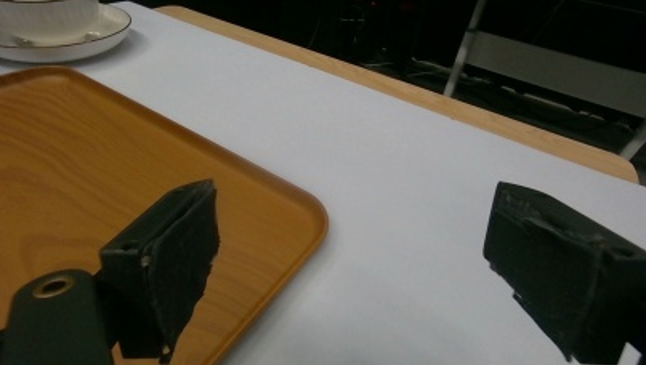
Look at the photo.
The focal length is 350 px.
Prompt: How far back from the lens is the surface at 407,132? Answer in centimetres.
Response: Approx. 37.5 centimetres

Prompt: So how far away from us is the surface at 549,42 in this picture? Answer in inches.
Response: Approx. 59.2 inches

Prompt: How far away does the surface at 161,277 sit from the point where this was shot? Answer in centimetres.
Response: Approx. 6.5 centimetres

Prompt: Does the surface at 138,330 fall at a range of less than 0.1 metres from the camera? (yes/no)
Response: Yes

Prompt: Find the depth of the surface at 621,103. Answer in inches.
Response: Approx. 57.8 inches

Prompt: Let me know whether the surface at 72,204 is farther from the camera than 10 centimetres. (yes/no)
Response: Yes

